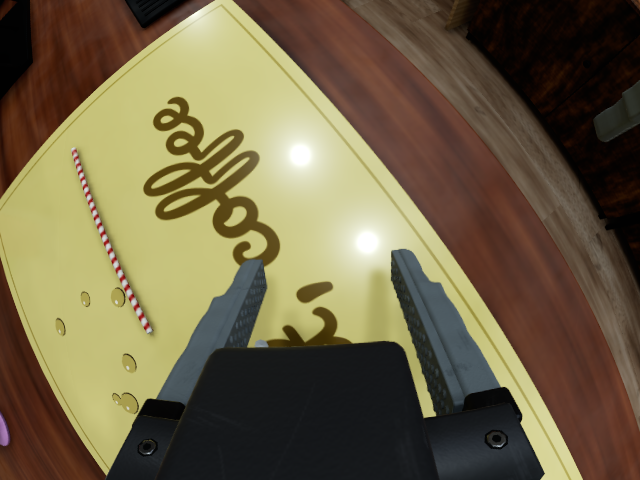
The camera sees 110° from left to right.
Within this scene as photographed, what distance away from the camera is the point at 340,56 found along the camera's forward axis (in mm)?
255

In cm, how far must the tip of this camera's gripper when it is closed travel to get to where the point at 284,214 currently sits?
8.3

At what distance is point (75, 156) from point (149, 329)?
183 millimetres

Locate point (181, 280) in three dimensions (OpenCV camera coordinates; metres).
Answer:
(-0.106, 0.031, 0.238)

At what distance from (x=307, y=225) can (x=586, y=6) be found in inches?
43.03

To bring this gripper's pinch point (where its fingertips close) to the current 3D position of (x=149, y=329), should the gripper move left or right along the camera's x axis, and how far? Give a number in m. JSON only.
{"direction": "left", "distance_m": 0.137}

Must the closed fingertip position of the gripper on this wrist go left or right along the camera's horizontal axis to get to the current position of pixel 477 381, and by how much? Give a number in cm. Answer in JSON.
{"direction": "right", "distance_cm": 3.7}

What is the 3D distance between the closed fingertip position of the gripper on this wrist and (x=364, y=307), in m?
0.07

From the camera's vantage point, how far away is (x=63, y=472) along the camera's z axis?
228mm

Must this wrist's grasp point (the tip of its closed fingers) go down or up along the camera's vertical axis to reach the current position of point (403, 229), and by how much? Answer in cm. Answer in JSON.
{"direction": "up", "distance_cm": 2.2}

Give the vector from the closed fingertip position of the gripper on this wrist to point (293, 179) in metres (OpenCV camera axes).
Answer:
(-0.023, -0.059, 0.073)

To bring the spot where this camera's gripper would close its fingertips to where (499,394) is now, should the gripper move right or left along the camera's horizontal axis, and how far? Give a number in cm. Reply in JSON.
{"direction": "right", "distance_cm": 4.0}

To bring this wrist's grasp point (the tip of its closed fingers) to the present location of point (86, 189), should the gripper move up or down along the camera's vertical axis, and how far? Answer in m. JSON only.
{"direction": "up", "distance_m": 0.061}

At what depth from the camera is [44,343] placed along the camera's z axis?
0.24 metres

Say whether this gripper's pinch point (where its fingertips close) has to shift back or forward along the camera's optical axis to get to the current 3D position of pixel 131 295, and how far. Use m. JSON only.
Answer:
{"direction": "forward", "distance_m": 0.066}

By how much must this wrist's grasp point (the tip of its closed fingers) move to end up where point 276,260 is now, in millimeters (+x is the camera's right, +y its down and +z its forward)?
(-35, 0, 67)

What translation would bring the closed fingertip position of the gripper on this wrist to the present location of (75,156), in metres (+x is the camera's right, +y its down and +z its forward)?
(-0.239, -0.095, 0.085)

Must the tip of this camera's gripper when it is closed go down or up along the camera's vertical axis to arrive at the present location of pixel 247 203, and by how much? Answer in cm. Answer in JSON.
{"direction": "up", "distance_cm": 4.2}

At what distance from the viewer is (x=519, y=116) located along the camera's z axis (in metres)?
1.15
